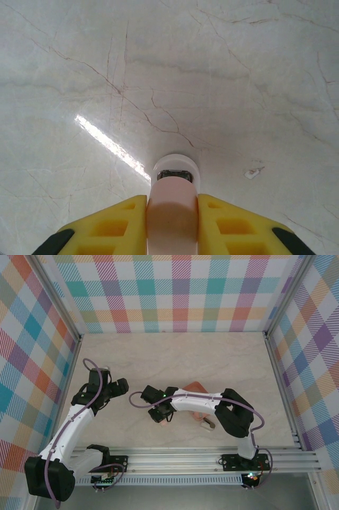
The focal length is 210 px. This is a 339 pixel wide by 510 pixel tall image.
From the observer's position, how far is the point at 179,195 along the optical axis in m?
0.084

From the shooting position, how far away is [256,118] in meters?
0.112

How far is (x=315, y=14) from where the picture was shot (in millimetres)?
100

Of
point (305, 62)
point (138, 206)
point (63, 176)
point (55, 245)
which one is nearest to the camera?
point (55, 245)

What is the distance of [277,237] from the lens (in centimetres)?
5.7

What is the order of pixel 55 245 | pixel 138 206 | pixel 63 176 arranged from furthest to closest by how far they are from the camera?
pixel 63 176, pixel 138 206, pixel 55 245

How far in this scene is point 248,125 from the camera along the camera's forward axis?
11.4 cm

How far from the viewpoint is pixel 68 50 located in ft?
0.382

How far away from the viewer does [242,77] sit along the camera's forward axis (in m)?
0.109

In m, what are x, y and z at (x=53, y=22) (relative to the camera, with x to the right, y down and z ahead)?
(-0.063, -0.058, 0.114)

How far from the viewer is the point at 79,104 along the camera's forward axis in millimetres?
122

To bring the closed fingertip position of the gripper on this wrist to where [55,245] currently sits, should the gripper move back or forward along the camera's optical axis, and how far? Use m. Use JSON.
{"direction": "back", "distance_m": 0.037}

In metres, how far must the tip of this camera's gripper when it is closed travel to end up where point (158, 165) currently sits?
0.030

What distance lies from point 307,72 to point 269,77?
0.018m

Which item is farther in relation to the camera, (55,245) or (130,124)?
(130,124)

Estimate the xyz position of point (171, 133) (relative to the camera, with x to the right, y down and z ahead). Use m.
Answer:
(0.002, 0.003, 0.119)

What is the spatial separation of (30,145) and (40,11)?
3.12 inches

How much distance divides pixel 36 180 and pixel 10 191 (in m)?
0.023

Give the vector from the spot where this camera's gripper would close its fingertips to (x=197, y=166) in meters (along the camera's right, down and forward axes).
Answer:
(0.016, -0.013, 0.029)

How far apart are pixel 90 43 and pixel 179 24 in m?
0.050

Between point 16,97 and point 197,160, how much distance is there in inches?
4.56

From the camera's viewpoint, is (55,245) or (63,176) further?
(63,176)

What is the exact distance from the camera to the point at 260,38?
0.104 m

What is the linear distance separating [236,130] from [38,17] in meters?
0.126

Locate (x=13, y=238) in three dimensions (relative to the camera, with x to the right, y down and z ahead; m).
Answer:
(-0.110, 0.079, 0.148)

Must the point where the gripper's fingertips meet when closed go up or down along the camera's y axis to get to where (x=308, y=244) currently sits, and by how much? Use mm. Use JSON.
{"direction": "down", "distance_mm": 34}

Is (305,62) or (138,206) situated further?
(305,62)
